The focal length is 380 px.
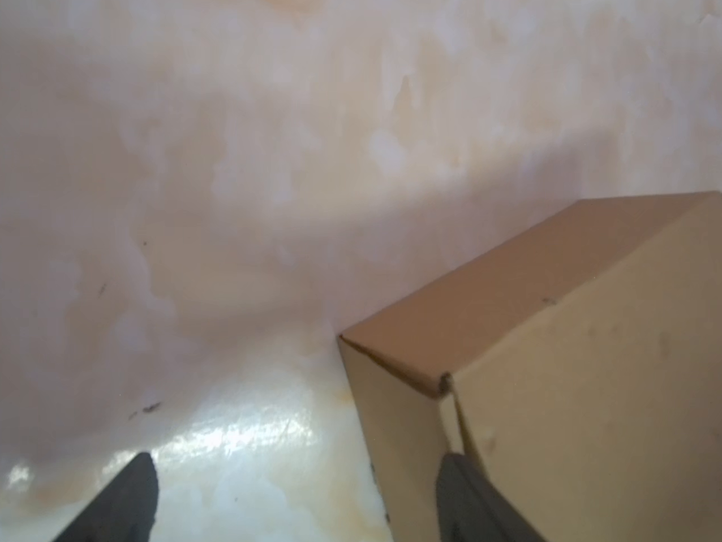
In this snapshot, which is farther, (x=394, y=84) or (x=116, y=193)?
(x=394, y=84)

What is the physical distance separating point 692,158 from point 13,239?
13.62 inches

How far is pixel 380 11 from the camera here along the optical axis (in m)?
0.135

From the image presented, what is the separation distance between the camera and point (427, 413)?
0.349 ft

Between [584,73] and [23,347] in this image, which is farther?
[584,73]

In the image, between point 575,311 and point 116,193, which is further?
point 575,311

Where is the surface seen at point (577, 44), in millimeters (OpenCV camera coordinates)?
(99, -100, 197)

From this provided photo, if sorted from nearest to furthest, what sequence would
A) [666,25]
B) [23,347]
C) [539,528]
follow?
[23,347] → [539,528] → [666,25]

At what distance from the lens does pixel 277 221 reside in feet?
0.403

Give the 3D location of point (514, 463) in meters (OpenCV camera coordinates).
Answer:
(0.038, 0.047, 0.109)

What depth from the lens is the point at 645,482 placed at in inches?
5.40

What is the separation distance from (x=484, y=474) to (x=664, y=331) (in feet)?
0.286

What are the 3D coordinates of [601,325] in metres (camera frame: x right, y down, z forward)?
(0.071, 0.015, 0.132)

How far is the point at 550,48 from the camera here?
187mm

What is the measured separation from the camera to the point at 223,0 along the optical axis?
105mm

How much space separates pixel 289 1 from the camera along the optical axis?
0.382 feet

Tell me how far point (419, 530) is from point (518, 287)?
86mm

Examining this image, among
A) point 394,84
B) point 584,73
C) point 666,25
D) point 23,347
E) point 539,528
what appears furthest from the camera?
point 666,25

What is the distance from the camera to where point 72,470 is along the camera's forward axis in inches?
3.82

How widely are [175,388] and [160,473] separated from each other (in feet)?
0.083

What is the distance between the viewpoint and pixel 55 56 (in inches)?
3.28

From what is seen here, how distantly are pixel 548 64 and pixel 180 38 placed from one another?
6.40 inches
